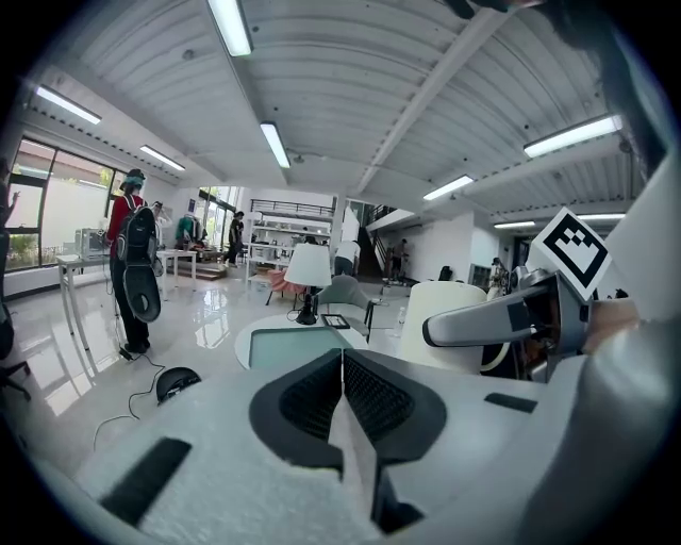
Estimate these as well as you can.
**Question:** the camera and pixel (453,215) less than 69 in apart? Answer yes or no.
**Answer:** No

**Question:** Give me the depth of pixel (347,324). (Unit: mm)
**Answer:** 749 mm

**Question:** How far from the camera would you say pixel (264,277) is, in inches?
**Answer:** 135.8 in

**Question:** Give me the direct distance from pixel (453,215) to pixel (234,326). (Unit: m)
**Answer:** 5.985 m

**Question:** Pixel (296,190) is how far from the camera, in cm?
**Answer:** 396.6 cm

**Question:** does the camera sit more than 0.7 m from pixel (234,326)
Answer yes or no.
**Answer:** Yes

